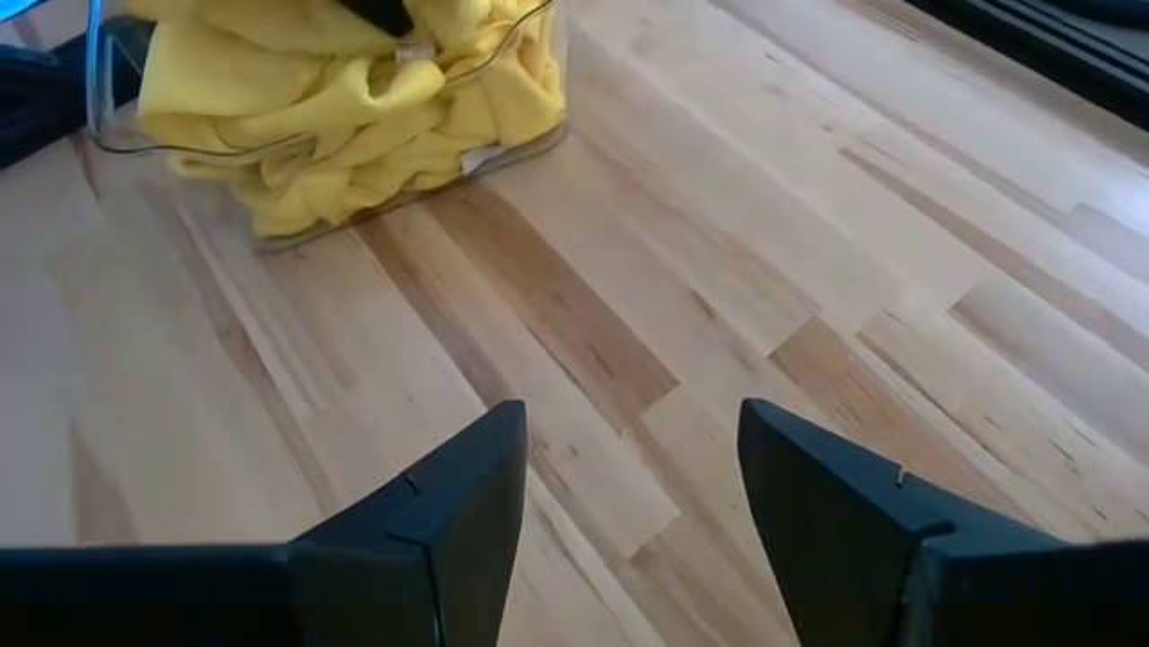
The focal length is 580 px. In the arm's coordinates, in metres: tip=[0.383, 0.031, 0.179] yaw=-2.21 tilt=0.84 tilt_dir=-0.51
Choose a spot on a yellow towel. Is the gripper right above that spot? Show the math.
Yellow towel: pixel (345, 126)
Going straight down, the gripper lands at: (665, 545)
Offset right in the picture ≈ -0.152 m
Offset up in the picture ≈ 0.197 m
Picture right, in the arm's axes = (cos(yaw), sin(yaw)) = (cos(-2.21), sin(-2.21)) = (-0.597, -0.803)
Picture up, in the arm's axes = (-sin(yaw), cos(yaw)) = (0.803, -0.597)
Move = offset right × picture right + offset up × picture up = -0.152 × (-0.597, -0.803) + 0.197 × (0.803, -0.597) = (0.249, 0.004) m
Goal = tip + move = (0.383, 0.031) + (0.249, 0.004) = (0.632, 0.035) m
Distance to move = √(0.249² + 0.004²) = 0.249 m
Lined up (within 0.02 m)? 0.249 ≥ 0.02, so no
